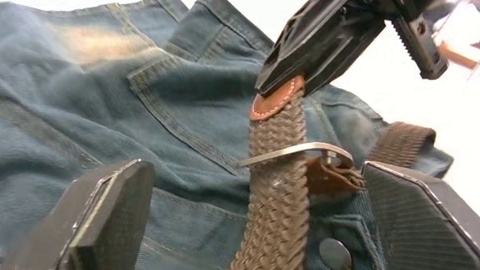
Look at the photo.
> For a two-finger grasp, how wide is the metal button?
1.7 centimetres.
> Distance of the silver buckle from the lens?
14.2 centimetres.
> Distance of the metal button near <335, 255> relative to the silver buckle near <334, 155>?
5.4 centimetres.
